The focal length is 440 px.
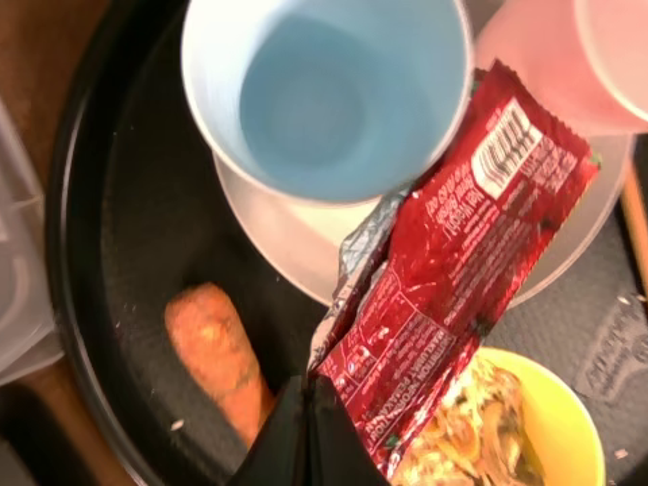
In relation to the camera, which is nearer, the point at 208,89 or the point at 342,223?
the point at 208,89

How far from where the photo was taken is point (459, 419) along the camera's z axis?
203mm

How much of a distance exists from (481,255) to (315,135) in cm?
9.5

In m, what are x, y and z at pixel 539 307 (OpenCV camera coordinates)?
(0.109, 0.033, 0.225)

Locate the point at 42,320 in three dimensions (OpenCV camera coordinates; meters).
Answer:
(-0.118, 0.033, 0.179)

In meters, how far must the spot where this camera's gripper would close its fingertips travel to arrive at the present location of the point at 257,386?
0.103

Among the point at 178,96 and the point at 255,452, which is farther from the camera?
the point at 178,96

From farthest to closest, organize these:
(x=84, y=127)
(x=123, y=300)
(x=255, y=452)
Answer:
(x=123, y=300) → (x=84, y=127) → (x=255, y=452)

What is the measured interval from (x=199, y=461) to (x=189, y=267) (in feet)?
0.317

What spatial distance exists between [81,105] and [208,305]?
0.098 m

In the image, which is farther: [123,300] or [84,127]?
[123,300]

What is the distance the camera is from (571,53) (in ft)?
0.413

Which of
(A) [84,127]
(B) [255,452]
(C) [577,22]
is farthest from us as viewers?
(A) [84,127]

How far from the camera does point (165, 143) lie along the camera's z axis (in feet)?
0.651

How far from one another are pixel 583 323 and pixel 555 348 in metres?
0.020

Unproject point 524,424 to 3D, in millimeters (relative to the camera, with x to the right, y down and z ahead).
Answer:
(94, 86, 208)

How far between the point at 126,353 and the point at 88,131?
10.2 centimetres

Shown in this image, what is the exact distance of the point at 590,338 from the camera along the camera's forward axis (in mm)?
229

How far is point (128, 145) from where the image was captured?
7.74 inches

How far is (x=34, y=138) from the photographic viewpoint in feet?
0.634

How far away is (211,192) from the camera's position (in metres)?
0.203

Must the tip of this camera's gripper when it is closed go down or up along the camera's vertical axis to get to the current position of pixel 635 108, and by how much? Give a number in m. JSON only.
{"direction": "up", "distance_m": 0.072}

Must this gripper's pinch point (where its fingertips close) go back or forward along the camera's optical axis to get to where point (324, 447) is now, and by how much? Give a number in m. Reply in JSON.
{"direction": "back", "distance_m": 0.031}

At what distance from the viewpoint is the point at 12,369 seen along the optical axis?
190 millimetres

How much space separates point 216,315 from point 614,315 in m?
0.201

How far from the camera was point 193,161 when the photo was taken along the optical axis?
0.201 metres

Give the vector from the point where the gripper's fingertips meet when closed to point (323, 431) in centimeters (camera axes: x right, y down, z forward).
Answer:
(0.3, -0.5, -2.7)
